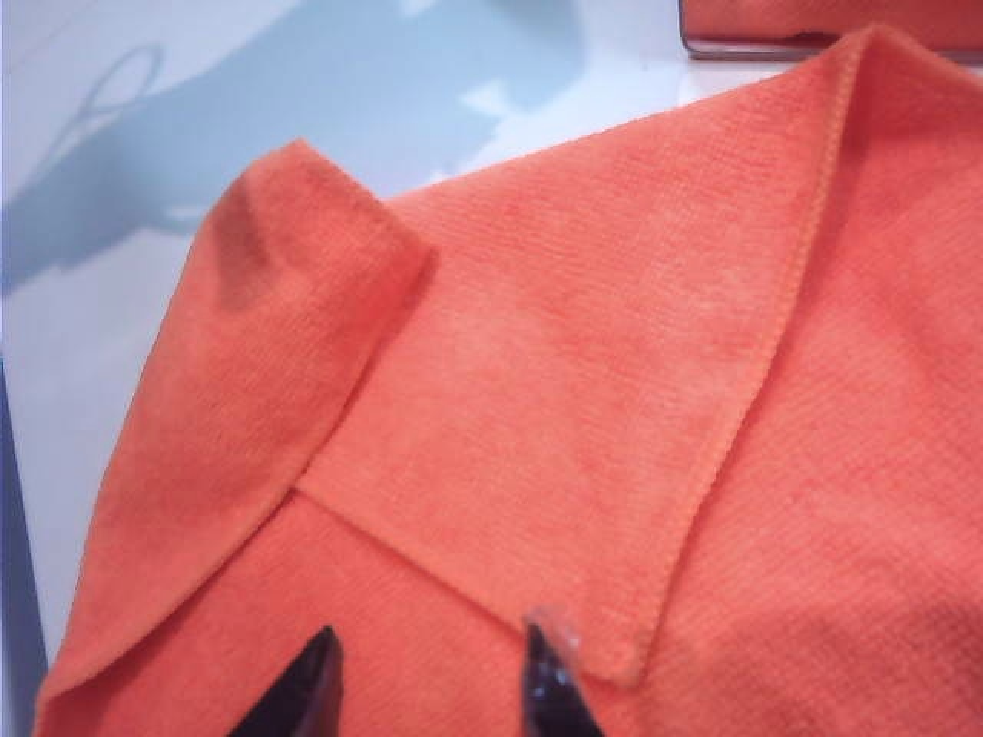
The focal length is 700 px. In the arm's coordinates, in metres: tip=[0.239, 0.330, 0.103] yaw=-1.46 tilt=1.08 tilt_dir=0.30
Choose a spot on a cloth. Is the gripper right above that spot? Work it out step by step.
Cloth: at (584, 386)
Going straight down, the gripper lands at: (560, 677)
Offset right in the image ≈ 0.009 m
Offset up in the image ≈ 0.064 m
Image right, in the arm's axes = (cos(yaw), sin(yaw)) = (cos(-1.46), sin(-1.46)) = (0.111, -0.994)
Image up, in the arm's axes = (-sin(yaw), cos(yaw)) = (0.994, 0.111)
Move = offset right × image right + offset up × image up = 0.009 × (0.111, -0.994) + 0.064 × (0.994, 0.111) = (0.065, -0.002) m
New position = tip + move = (0.239, 0.330) + (0.065, -0.002) = (0.304, 0.328) m
Distance to move = √(0.065² + (-0.002)²) = 0.065 m
Lined up (within 0.02 m)? 0.065 ≥ 0.02, so no
